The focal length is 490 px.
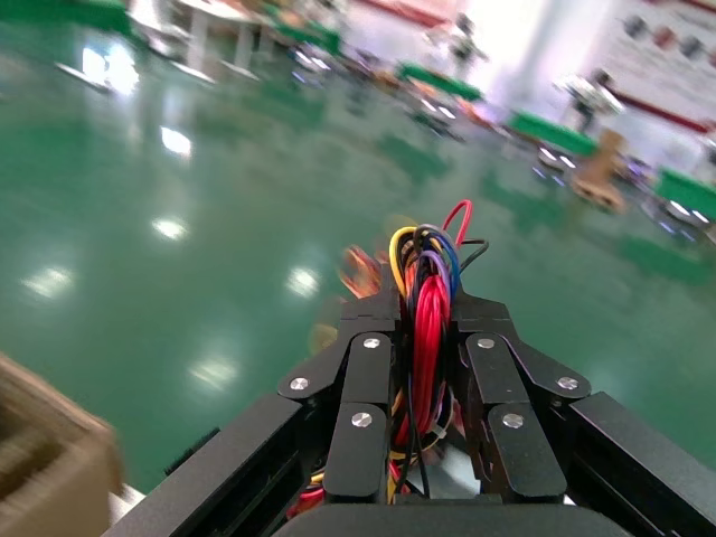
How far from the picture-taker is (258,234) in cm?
244.9

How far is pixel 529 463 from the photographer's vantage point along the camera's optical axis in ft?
0.252

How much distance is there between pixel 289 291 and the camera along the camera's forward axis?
2117 mm

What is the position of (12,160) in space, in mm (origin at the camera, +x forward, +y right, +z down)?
(2432, -1651, -518)

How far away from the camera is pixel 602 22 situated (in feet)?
15.688

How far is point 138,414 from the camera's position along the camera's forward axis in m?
1.463

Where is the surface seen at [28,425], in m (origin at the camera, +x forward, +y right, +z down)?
(0.436, -0.285, 0.136)

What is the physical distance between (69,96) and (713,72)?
222.84 inches

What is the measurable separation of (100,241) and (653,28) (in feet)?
17.375

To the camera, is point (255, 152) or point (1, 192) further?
point (255, 152)

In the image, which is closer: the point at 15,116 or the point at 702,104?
the point at 15,116

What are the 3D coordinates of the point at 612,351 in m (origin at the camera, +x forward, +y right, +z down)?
(2.482, 1.343, 0.440)

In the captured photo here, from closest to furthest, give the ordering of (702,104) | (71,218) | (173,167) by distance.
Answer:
(71,218) < (173,167) < (702,104)

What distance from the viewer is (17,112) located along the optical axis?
2878 millimetres

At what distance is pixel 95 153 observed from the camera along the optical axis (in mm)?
2709

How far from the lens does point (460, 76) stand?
5.282m

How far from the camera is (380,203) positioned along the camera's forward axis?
3.099 meters

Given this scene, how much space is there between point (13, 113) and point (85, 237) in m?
1.333

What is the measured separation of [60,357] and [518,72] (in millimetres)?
5020

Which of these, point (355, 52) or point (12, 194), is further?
point (355, 52)

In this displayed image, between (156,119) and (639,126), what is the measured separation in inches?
182.92

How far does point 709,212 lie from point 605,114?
4.717 feet

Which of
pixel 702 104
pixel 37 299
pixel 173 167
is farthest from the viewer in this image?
pixel 702 104
